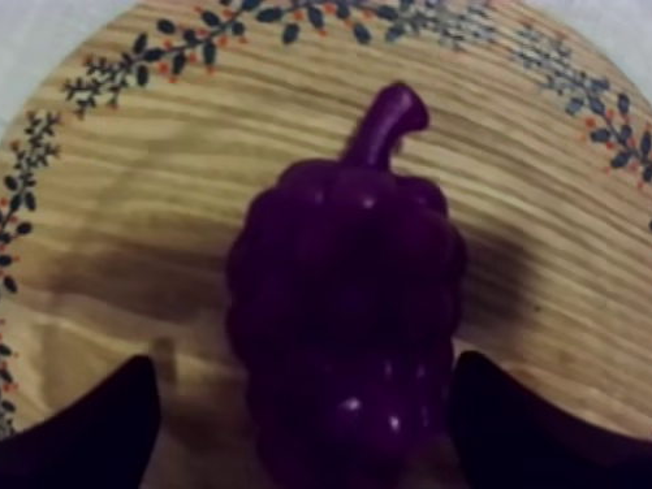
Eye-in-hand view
Operator: How far does pixel 142,190 lie from the point of view of this shot?
[A] 99 mm
[B] 182 mm
[C] 336 mm
Robot: [B] 182 mm
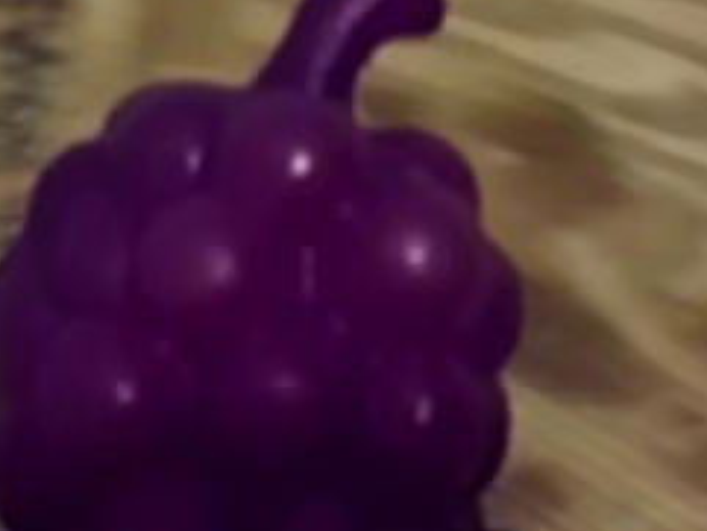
Operator: How far does pixel 705,312 lie from the point of view of this shot?
[A] 582 mm
[B] 292 mm
[C] 412 mm
Robot: [B] 292 mm
